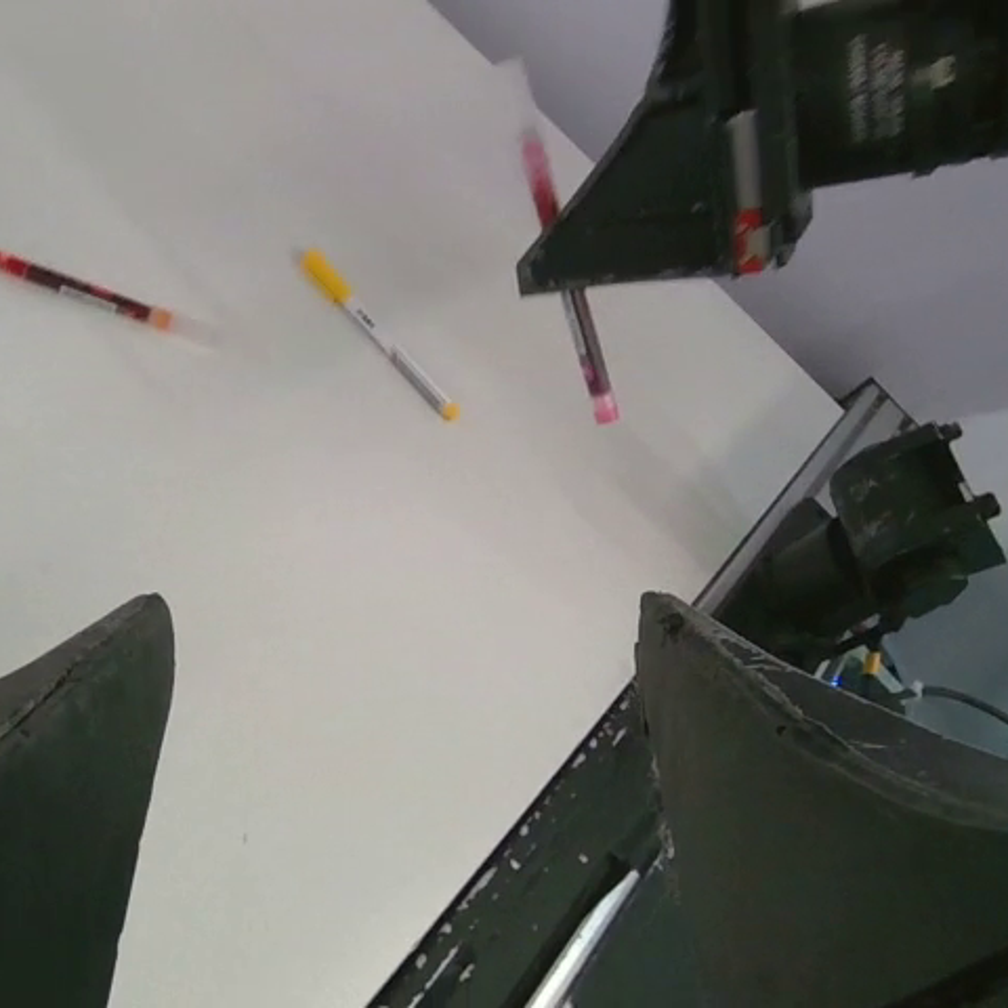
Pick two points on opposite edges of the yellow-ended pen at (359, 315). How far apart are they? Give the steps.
Physical size: about 14.3 cm
Edges: (303, 253), (452, 418)
Size in pixels = sqrt((452 - 303)^2 + (418 - 253)^2) = 222 px
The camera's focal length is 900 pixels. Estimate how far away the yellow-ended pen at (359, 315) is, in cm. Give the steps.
Distance from the camera = focal length * physical size / size in pixels = 900 * 14.3 / 222 = 58.0 cm
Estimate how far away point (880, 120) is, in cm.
27.1
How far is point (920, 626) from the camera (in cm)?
64.8
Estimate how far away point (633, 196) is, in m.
0.320
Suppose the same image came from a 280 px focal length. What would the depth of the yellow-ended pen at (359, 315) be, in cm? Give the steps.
Distance from the camera = focal length * physical size / size in pixels = 280 * 14.3 / 222 = 18.0 cm
